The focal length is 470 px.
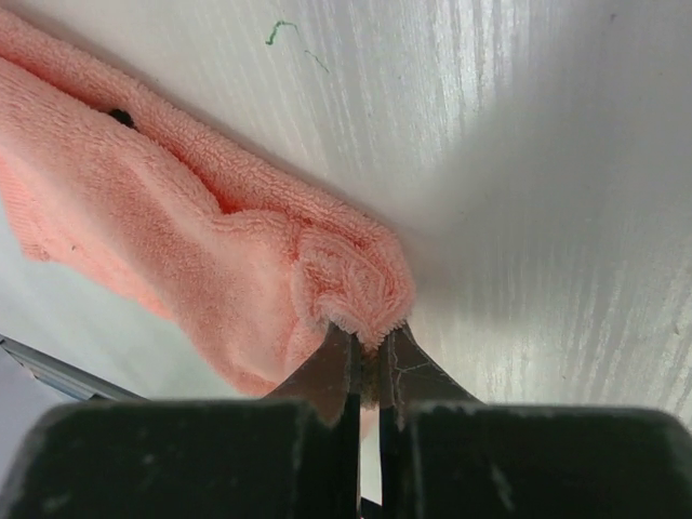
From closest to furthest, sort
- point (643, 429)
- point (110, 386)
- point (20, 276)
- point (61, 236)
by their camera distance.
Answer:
point (643, 429)
point (61, 236)
point (20, 276)
point (110, 386)

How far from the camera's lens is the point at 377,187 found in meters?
0.13

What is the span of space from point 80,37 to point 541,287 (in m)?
0.16

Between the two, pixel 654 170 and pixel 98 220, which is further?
pixel 98 220

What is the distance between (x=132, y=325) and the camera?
1.049ft

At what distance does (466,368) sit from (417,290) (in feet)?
0.12

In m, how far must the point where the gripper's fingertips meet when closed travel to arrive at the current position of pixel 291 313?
0.03

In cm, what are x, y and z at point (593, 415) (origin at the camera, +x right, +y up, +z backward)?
(1.8, -1.1, -3.2)

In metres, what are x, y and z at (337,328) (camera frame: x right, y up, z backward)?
(-0.002, -0.018, -0.120)

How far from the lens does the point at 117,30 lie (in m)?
0.14

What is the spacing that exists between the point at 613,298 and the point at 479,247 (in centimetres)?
3.6

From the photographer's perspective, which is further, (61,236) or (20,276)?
(20,276)

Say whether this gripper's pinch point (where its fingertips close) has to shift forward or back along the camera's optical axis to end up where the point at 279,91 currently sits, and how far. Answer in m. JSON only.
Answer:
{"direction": "back", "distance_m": 0.024}

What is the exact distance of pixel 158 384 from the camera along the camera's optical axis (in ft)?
1.28

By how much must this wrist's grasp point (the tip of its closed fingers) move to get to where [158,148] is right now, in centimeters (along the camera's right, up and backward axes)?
(-6.8, 5.3, -0.3)

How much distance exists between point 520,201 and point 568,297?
32 mm

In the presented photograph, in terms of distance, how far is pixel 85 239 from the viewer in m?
0.21

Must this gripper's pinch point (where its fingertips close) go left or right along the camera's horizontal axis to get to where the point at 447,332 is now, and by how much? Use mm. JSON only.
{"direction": "right", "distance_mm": 26}

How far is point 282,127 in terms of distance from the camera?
5.24 inches

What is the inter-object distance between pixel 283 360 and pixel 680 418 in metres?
0.14

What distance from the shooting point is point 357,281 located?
0.13m

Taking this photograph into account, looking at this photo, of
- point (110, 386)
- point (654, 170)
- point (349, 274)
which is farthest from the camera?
point (110, 386)

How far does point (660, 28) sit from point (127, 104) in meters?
0.14

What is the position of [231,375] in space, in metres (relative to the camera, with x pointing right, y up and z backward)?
(-0.051, -0.052, -0.213)

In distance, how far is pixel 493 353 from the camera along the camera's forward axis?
5.97 inches

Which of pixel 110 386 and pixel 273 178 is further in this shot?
pixel 110 386

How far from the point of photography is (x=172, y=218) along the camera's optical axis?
16.5 cm
